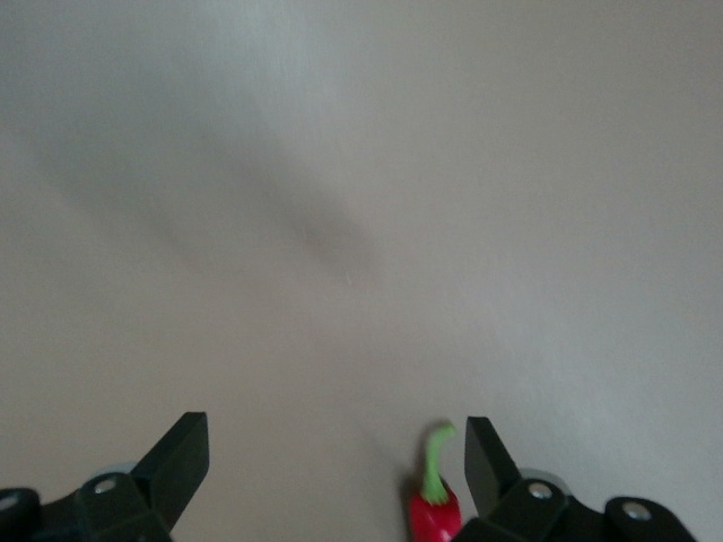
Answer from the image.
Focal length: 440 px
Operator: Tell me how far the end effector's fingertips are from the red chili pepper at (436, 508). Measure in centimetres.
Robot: 16.7
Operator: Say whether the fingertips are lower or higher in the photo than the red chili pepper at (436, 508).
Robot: higher
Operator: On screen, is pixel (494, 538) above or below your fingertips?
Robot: below
